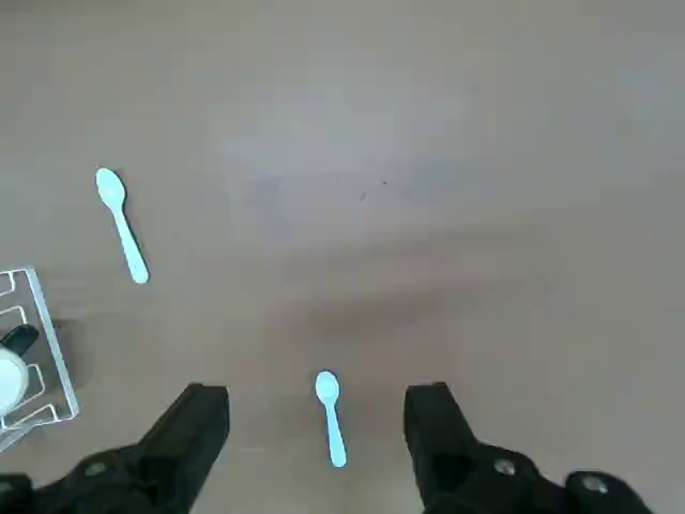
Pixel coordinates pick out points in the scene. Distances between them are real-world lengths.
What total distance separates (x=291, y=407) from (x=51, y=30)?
1.919ft

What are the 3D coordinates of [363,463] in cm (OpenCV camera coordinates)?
(2.6, 30.4, 62.1)

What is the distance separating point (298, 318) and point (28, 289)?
1.250ft

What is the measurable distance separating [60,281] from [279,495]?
0.450 metres

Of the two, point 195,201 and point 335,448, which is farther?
point 335,448

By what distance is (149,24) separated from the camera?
51.0 cm

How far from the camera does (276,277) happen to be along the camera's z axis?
570mm

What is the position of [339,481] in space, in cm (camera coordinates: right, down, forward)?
(-0.9, 33.5, 62.7)

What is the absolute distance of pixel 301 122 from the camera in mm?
531

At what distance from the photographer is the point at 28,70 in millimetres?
522

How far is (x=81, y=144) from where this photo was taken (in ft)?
1.766

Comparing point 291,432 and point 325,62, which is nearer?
point 325,62

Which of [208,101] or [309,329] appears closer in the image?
[208,101]

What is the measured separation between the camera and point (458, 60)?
51.5 centimetres

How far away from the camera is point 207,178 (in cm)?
54.5

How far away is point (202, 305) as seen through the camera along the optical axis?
22.76 inches

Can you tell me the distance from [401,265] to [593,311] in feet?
0.911

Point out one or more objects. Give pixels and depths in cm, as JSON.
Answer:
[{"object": "blue spoon", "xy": [331, 417], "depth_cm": 60.8}]
